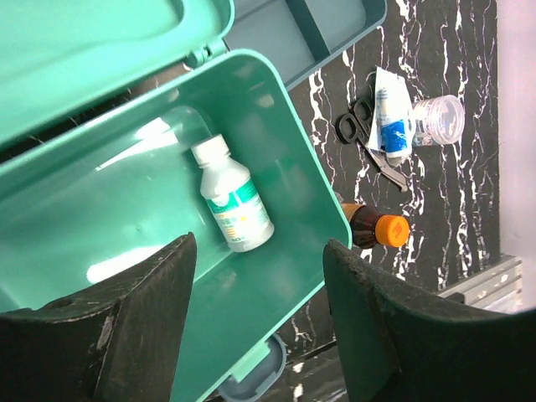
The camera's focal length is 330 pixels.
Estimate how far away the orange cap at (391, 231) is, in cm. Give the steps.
True size ≈ 3.2 cm
Edges: (375, 231), (409, 231)
Apparent size = 409 - 375 = 34 px
Depth = focal length · true size / apparent size = 330 · 3.2 / 34 = 31.1 cm
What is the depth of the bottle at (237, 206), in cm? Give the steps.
True size ≈ 10.0 cm
Edges: (204, 140), (257, 246)
Apparent size = √((257 - 204)² + (246 - 140)²) = 119 px
Depth = focal length · true size / apparent size = 330 · 10.0 / 119 = 27.7 cm
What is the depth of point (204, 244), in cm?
30.7
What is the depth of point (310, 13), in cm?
32.3
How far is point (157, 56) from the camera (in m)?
0.173
